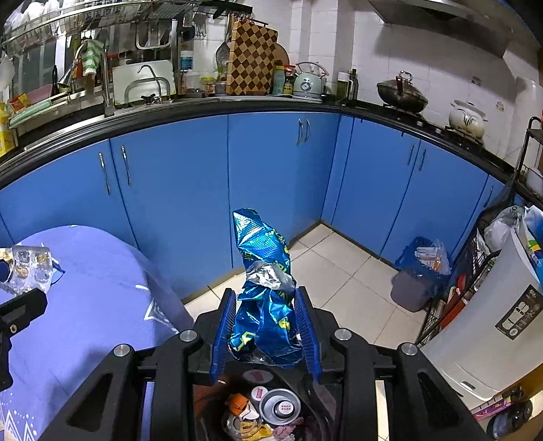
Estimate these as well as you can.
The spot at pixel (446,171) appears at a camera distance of 77.3 centimeters.
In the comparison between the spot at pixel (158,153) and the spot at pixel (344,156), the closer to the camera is the spot at pixel (158,153).
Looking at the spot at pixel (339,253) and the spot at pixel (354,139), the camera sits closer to the spot at pixel (354,139).
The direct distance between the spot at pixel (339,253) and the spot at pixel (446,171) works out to 75.8 centimeters.
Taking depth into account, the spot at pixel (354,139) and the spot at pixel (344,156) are 11.8 centimeters apart.
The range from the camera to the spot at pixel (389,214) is 108.4 centimeters.
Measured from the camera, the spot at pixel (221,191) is 77.3 centimeters away.
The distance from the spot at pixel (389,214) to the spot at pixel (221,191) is 86.3 centimeters.
